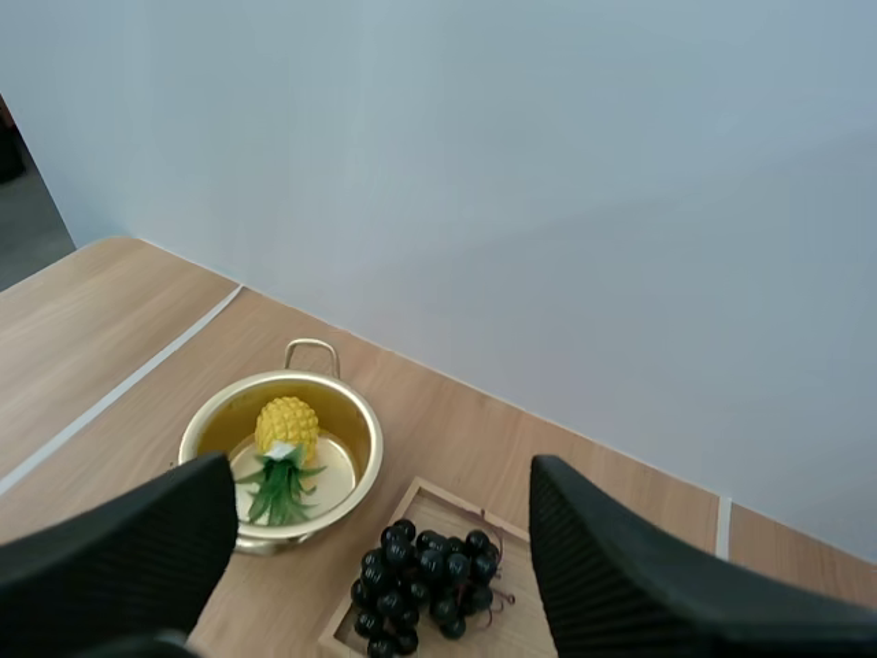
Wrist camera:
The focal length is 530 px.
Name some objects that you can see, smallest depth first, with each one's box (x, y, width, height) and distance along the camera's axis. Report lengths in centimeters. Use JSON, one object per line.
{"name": "wooden tray", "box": [319, 477, 237, 181], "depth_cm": 42.9}
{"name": "yellow toy pineapple", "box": [237, 398, 86, 127], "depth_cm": 47.4}
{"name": "gold metal pot", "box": [178, 339, 206, 215], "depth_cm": 52.2}

